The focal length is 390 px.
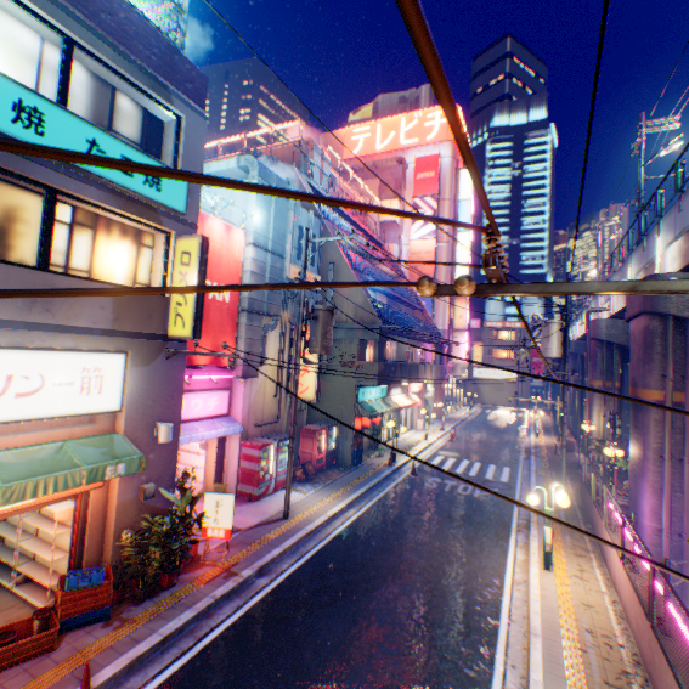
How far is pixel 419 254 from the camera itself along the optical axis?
40.3m

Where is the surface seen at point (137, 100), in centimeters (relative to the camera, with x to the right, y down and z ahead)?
(-498, -589, 897)

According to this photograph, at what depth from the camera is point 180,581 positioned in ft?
30.4

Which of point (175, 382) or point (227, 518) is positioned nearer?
point (175, 382)

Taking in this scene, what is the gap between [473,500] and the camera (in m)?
17.2

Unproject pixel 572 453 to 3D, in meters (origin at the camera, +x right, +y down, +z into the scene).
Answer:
(14.90, 7.10, 26.34)

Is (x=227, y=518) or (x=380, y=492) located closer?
(x=227, y=518)

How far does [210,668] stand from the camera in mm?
7144

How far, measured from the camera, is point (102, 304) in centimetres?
791

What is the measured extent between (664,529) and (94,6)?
21633 millimetres

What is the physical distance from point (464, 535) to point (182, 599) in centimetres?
915

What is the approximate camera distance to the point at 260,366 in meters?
15.8

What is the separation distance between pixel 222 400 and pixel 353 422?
25.7 ft

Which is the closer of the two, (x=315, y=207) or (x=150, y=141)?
(x=150, y=141)

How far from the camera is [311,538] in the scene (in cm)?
1238

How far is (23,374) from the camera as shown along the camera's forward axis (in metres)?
6.80

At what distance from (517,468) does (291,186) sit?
64.8ft

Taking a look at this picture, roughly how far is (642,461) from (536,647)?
995 cm

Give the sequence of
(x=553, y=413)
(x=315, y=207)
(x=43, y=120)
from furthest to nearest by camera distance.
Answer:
(x=553, y=413)
(x=315, y=207)
(x=43, y=120)

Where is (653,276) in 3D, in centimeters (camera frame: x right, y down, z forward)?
(1104, -248, 1432)

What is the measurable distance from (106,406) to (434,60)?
9324 mm

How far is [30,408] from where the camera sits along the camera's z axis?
6947mm

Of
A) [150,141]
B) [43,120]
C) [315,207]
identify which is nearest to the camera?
[43,120]
